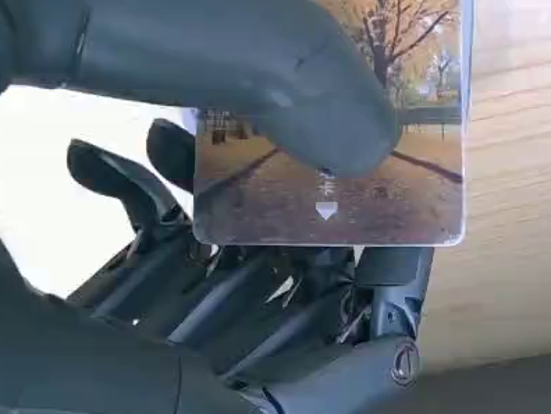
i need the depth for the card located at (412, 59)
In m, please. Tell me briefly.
The z-distance from the camera to the card located at (412, 59) is 0.127 m.
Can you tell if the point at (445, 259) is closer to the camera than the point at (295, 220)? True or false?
False
